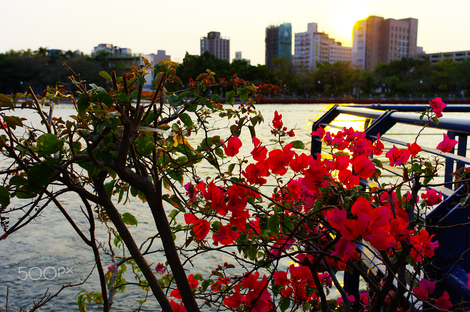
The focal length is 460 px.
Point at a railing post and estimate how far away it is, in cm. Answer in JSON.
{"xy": [450, 163], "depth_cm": 441.3}
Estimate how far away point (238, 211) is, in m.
3.18
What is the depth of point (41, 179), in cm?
306.8
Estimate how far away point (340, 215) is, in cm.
282.1
